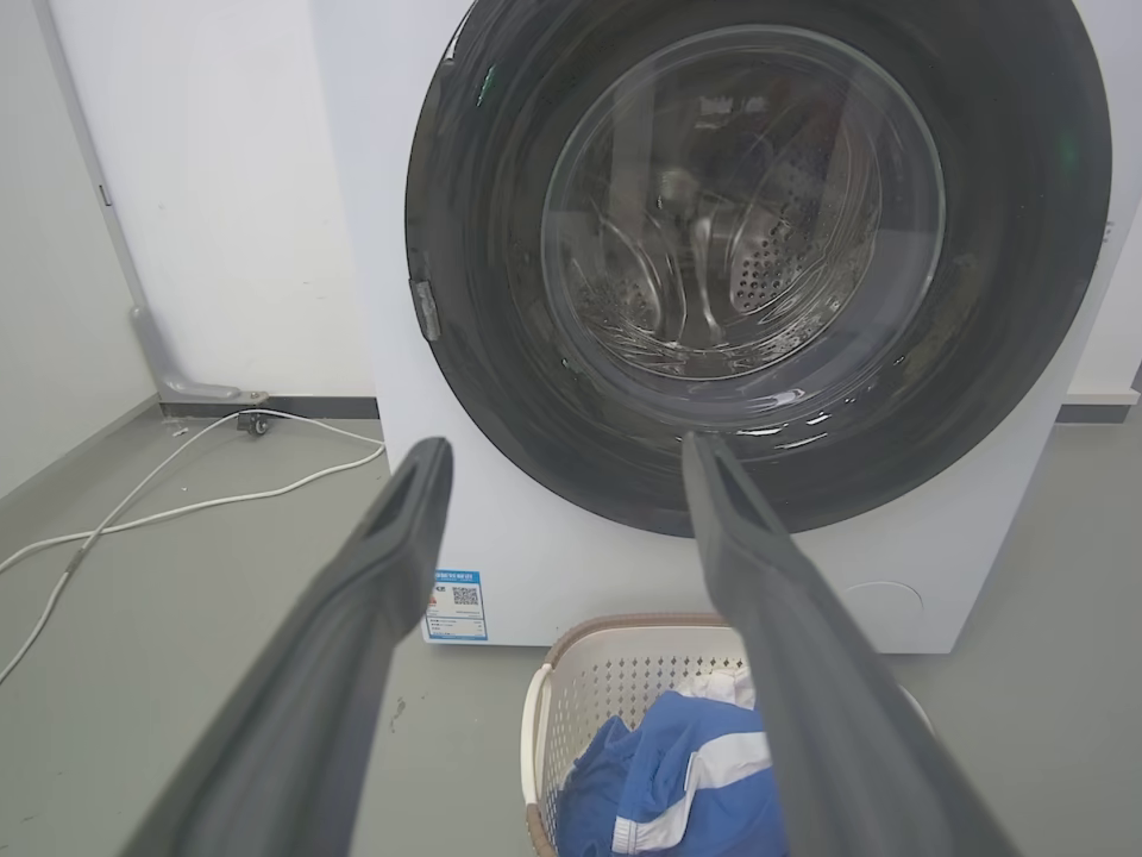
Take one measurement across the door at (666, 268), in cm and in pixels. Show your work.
Real span ~ 49.3 cm
Edge pixels: (409, 268), (1093, 268)
Span in pixels = 1093 - 409 = 684 px
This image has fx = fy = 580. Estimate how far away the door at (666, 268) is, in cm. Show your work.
Depth = focal length * real span / span in pixels = 580 * 49.3 / 684 = 41.8 cm
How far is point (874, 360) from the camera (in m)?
0.493
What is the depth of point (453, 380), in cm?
47.8
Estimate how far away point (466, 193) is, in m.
0.410
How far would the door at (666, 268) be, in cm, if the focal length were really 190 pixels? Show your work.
Depth = focal length * real span / span in pixels = 190 * 49.3 / 684 = 13.7 cm
